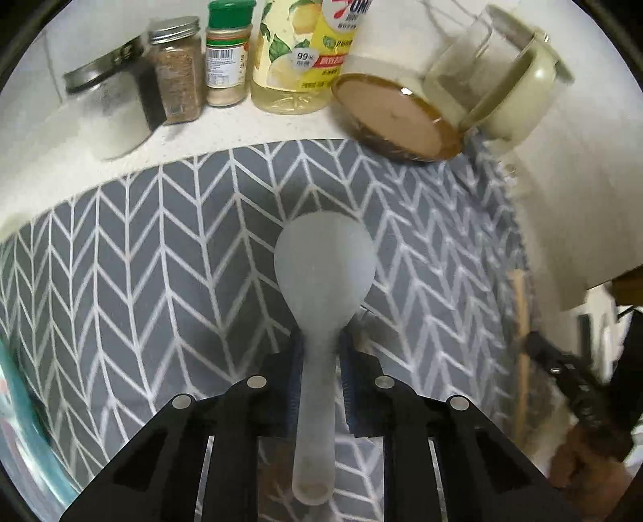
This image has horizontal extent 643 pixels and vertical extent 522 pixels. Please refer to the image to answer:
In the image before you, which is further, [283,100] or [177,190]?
[283,100]

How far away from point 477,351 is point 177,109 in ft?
1.220

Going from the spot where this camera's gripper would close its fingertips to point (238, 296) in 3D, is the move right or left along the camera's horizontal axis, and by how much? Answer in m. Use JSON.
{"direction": "left", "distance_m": 0.058}

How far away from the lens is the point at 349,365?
90mm

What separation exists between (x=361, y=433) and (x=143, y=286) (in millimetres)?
168

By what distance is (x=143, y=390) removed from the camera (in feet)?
0.407

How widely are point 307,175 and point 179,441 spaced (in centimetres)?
21.7

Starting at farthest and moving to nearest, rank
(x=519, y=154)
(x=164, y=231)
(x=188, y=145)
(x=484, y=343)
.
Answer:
1. (x=519, y=154)
2. (x=484, y=343)
3. (x=188, y=145)
4. (x=164, y=231)

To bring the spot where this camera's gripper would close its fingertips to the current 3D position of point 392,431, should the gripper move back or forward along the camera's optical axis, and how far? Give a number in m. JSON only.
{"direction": "back", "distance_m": 0.074}

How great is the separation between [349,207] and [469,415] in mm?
191

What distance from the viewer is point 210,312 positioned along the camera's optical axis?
0.157 m

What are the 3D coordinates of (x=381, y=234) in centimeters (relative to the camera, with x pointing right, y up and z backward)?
(5.4, 3.4, -21.8)

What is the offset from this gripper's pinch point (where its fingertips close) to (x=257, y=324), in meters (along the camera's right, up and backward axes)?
(-0.044, -0.001, -0.034)

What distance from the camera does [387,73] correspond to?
0.867 ft

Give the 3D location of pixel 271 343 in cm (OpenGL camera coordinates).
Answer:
(-3.4, -4.9, -16.3)

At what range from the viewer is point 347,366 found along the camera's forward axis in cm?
9.0

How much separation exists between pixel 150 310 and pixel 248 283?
3.02 inches

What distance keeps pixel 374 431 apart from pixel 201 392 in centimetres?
12.5

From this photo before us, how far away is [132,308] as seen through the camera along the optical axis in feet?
0.456

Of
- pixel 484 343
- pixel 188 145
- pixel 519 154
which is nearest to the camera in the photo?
pixel 188 145

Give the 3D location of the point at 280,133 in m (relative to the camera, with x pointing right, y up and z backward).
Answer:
(-0.042, 0.142, -0.224)

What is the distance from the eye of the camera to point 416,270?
218 millimetres

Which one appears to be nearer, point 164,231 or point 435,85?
point 164,231

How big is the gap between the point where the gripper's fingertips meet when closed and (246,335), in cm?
5.9

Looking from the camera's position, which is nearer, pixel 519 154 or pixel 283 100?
pixel 283 100

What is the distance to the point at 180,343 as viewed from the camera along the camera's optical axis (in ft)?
0.473

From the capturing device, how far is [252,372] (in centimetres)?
15.3
